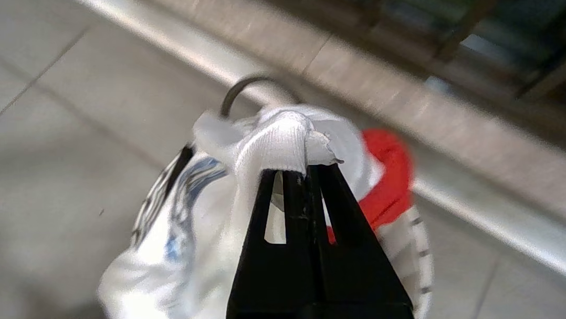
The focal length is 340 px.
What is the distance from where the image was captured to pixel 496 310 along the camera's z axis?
2.278 feet

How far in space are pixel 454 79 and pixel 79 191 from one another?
0.81 m

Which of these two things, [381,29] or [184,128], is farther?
[184,128]

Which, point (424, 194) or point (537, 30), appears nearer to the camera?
point (537, 30)

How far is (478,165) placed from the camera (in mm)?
520

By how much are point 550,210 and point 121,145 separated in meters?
0.85

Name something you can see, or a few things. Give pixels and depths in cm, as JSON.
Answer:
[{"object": "red cloth", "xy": [388, 173], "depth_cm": 40.7}]

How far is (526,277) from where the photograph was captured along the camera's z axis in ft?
2.33

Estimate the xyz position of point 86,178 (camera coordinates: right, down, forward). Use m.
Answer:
(-0.466, 0.046, 0.797)

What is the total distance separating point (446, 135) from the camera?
0.53 metres

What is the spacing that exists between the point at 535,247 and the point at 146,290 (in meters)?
0.68

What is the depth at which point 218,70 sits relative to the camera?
2.597 feet

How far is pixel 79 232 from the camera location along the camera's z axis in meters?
0.76

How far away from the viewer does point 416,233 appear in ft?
1.35

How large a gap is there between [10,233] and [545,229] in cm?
108.1

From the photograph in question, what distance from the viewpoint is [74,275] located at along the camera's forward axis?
2.378 ft

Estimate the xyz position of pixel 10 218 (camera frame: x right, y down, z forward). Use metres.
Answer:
(-0.631, 0.137, 0.770)
